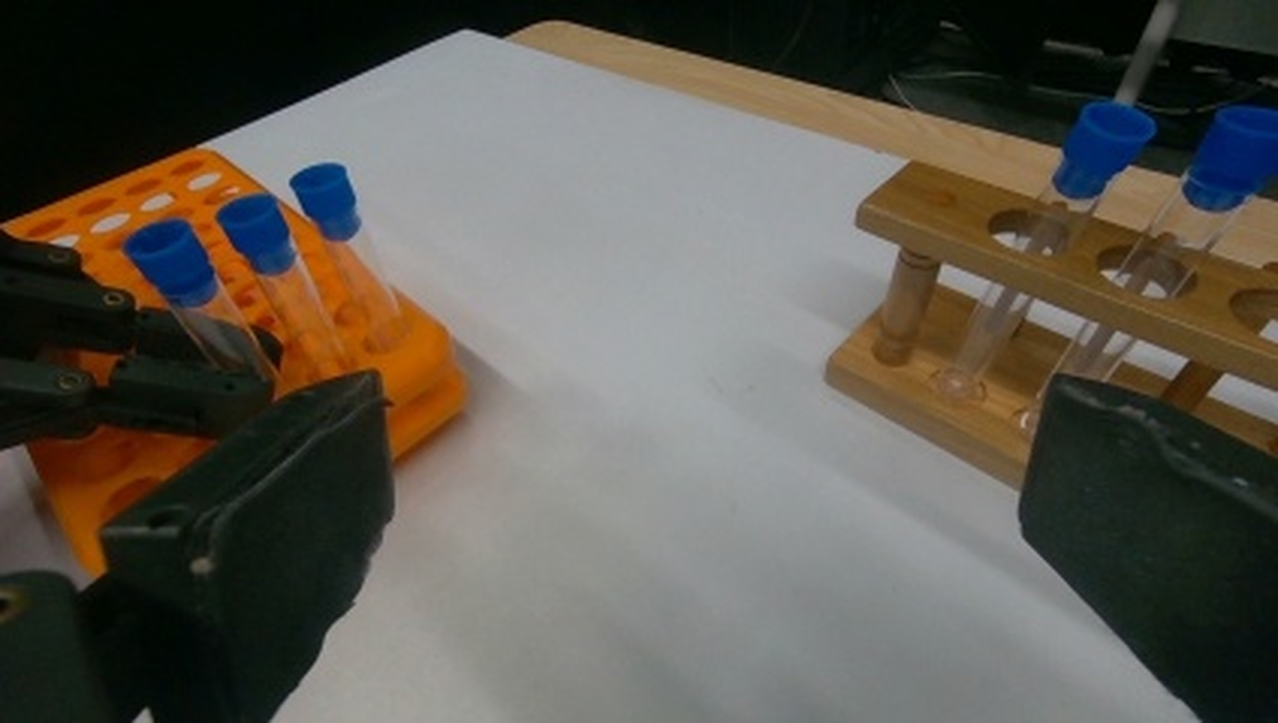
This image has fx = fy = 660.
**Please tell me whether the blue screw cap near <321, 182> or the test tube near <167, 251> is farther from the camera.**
The farther one is the blue screw cap.

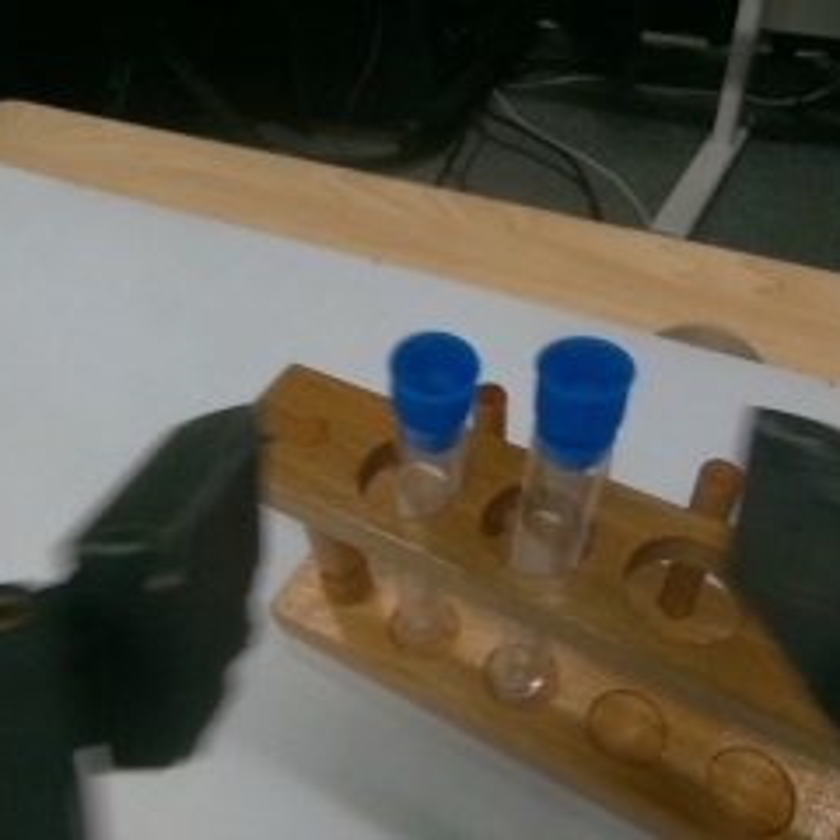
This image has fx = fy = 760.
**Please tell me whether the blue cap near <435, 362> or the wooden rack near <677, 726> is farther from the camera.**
The farther one is the wooden rack.

